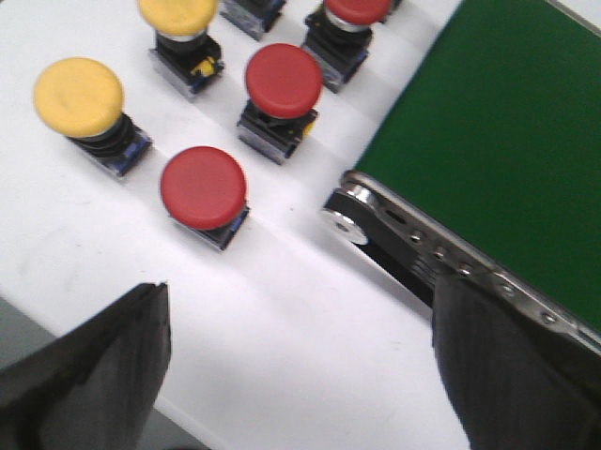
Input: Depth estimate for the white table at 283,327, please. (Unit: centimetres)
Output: 26.7 cm
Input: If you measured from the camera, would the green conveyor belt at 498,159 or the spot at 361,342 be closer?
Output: the green conveyor belt at 498,159
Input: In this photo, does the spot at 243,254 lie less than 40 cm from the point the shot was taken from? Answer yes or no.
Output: yes
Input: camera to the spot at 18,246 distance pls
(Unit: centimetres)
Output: 25.7 cm
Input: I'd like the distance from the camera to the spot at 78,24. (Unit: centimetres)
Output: 29.3 cm
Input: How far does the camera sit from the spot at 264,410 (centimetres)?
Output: 25.5 cm
